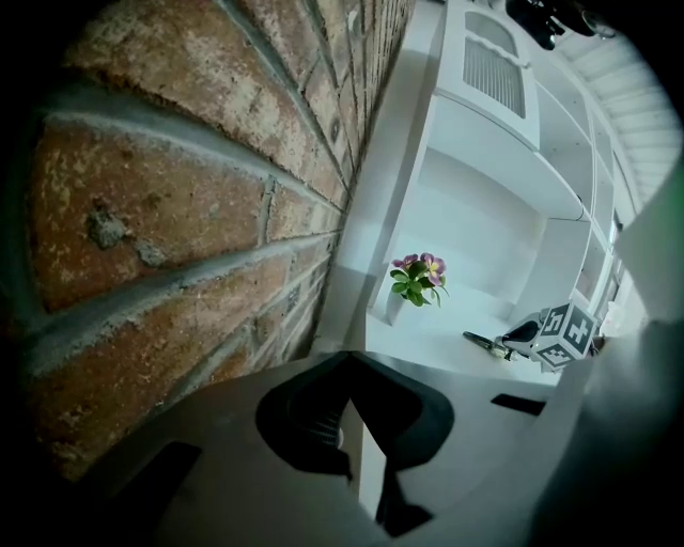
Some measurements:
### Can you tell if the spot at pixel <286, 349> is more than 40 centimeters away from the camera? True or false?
false

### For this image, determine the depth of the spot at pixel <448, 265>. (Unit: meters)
~0.616 meters

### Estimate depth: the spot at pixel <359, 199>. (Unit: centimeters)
~57.4 centimeters

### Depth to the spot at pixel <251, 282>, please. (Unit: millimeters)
~112 millimeters

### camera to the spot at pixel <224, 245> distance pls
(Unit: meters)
~0.074 meters

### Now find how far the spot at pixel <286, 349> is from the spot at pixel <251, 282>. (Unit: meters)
~0.213 meters

